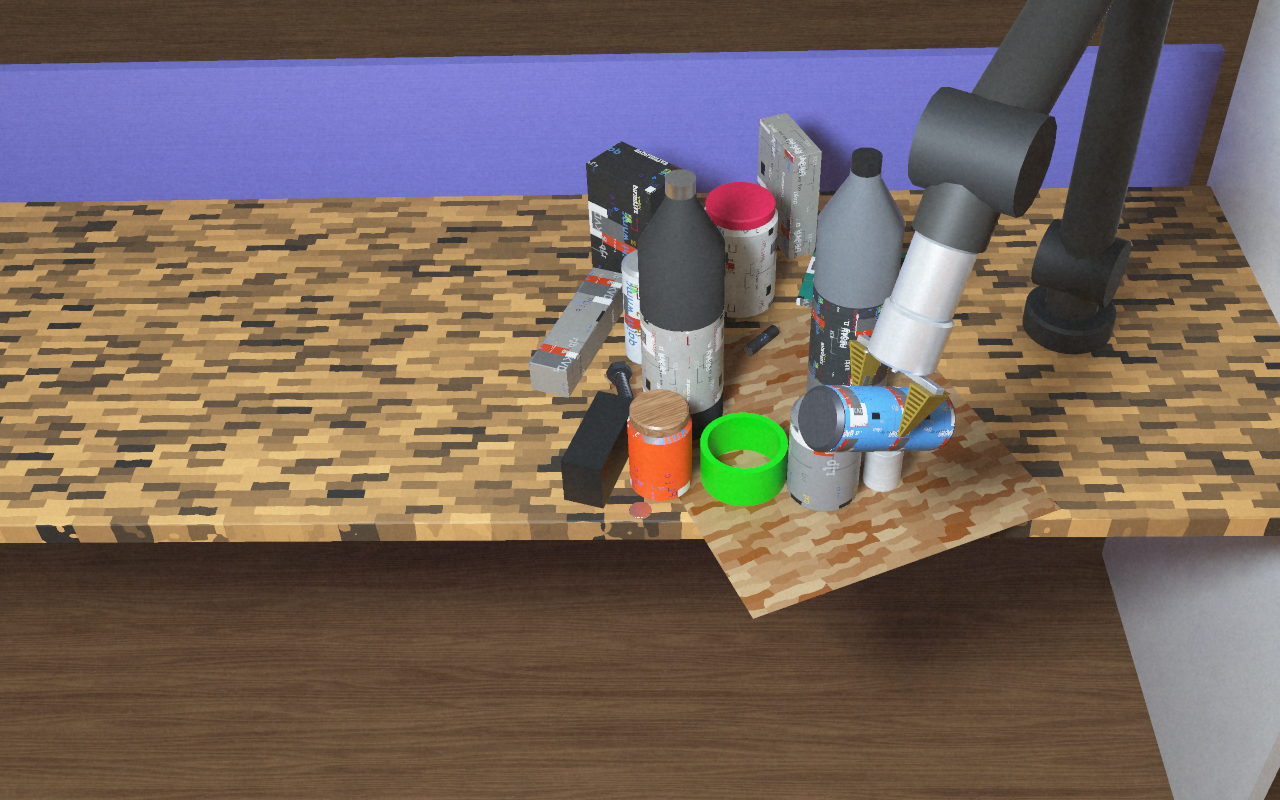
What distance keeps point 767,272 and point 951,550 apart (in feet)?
3.018

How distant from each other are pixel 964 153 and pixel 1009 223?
2.714 ft

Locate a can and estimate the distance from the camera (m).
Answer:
(868, 420), 1.115 m

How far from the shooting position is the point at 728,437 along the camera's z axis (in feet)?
4.990

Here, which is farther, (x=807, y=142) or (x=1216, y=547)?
(x=1216, y=547)

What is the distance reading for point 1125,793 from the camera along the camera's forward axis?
80.77 inches

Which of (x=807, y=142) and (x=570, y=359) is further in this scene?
(x=807, y=142)

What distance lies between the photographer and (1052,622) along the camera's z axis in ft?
7.493

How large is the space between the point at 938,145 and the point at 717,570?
55.91 inches

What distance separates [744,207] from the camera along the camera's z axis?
1624 mm

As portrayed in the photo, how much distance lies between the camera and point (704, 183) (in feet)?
6.662

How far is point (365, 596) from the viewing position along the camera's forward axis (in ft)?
7.759

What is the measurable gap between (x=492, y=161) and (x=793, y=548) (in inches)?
33.09

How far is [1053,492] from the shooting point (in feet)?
4.850

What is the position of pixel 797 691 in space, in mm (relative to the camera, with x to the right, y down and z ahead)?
(243, 450, 2199)

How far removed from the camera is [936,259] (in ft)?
3.547

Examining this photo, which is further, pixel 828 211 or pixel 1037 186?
pixel 828 211

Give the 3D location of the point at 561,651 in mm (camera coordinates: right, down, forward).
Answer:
(-125, 401, 2269)
